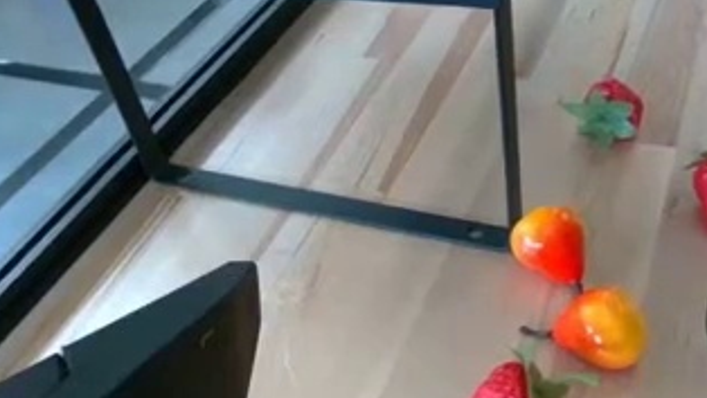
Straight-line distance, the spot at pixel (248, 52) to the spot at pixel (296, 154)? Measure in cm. about 11.1cm
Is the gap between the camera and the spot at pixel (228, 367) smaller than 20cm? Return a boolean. true
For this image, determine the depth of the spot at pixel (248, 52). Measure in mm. about 494mm
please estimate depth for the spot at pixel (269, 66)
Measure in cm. about 49.2cm
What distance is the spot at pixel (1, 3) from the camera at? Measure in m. about 2.754m
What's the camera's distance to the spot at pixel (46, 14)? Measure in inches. about 103.4in
